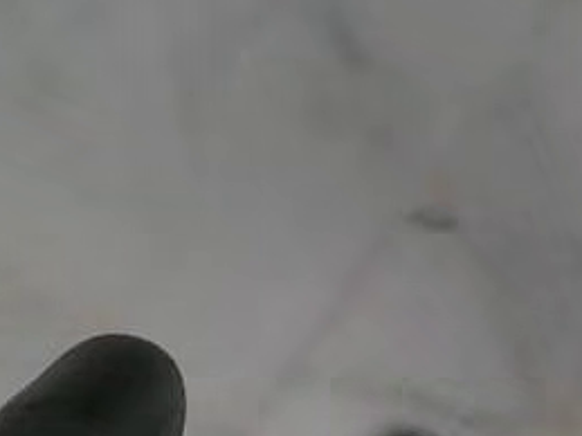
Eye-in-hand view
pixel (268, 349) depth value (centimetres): 62.6
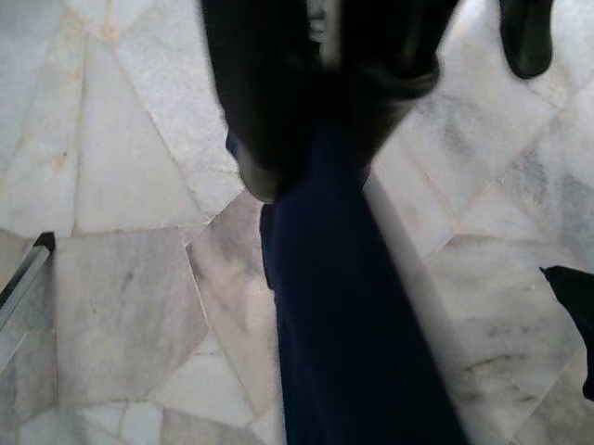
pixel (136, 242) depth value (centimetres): 64.9
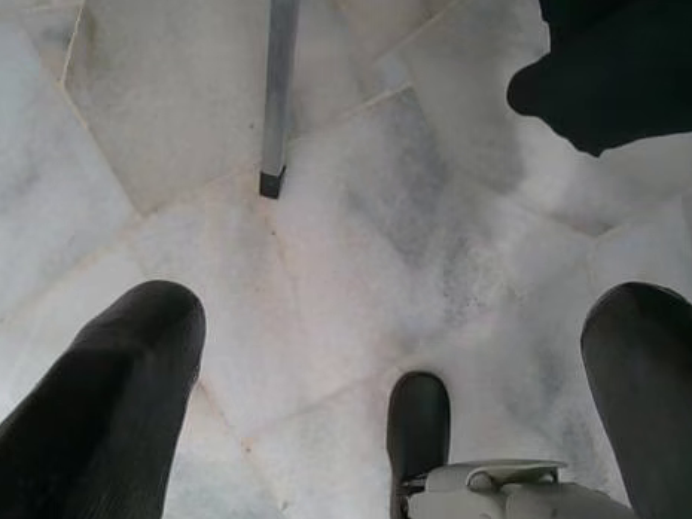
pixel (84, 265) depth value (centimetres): 64.8
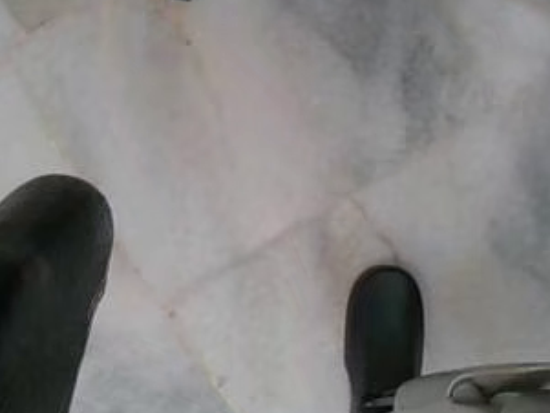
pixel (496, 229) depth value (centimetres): 65.3
